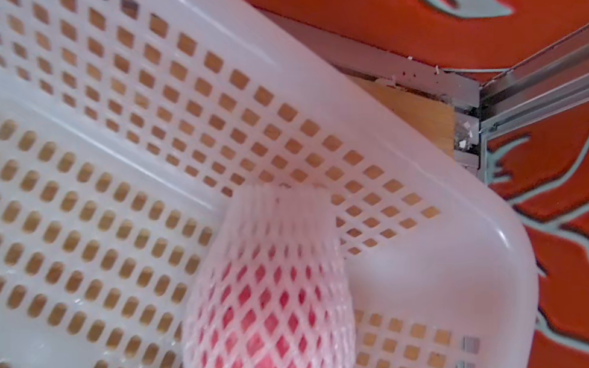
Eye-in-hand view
Estimate the distance from the camera to pixel (533, 178). About 0.334 metres
Which is the far one, pixel (62, 247) or pixel (251, 99)? Pixel (62, 247)
Guess how far pixel (509, 34) is from the lens. About 0.301 metres
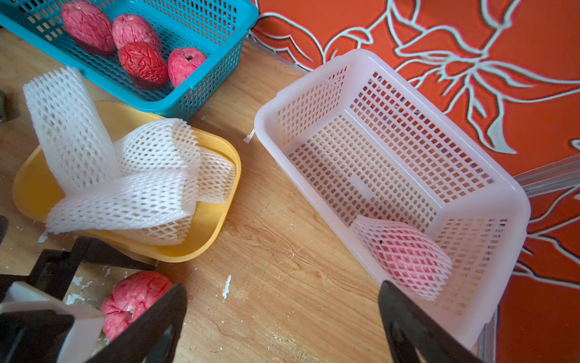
Estimate the distance from the camera to pixel (407, 161). About 0.388 metres
Which is the far one, pixel (206, 334) or pixel (313, 90)? Pixel (313, 90)
Guess how far pixel (76, 83) is from the lens. About 0.243 metres
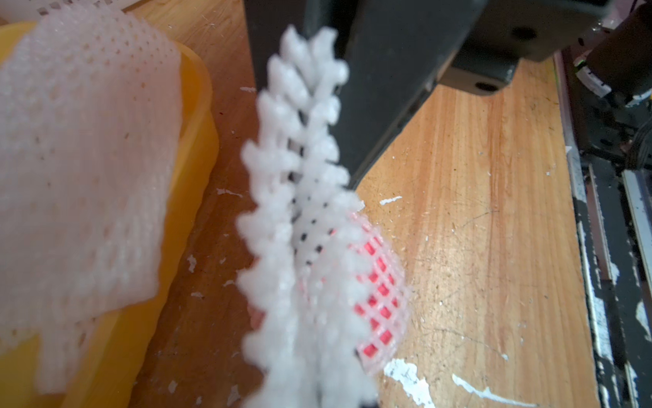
Estimate the distance from the camera to pixel (580, 175). About 0.284 metres
Which is the far one, pixel (149, 357) or pixel (469, 198)? Pixel (469, 198)
Guess how far pixel (177, 369) is from the lens. About 0.187 metres
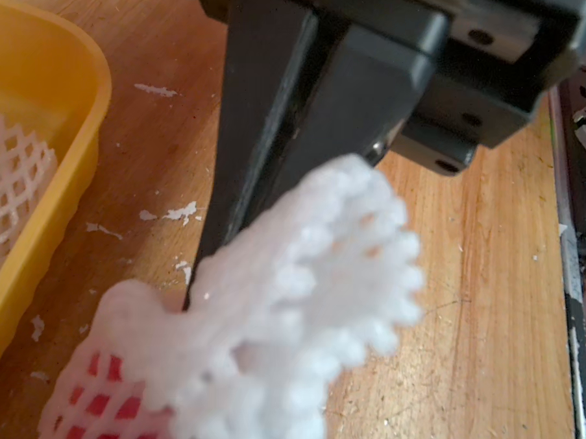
Estimate the distance from the camera to pixel (548, 78). About 0.106 metres
Which is the far one, pixel (330, 24) or pixel (47, 297)? Pixel (47, 297)
Guess how far pixel (141, 176) is from the lens. About 0.251 metres
